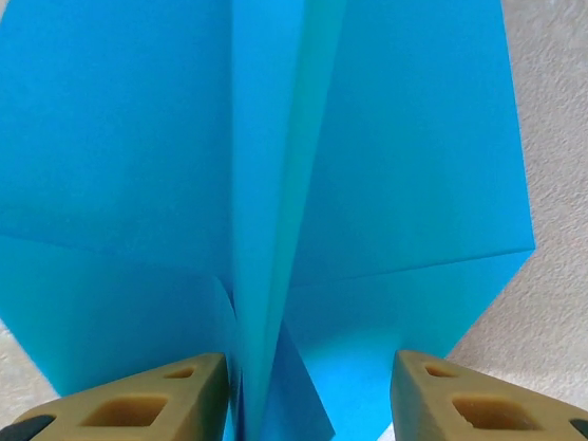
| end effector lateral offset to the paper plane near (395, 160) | 2 centimeters right |
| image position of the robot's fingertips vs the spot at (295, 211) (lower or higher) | lower |
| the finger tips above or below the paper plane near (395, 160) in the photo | below |
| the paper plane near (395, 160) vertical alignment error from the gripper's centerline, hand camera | 4 centimeters up |
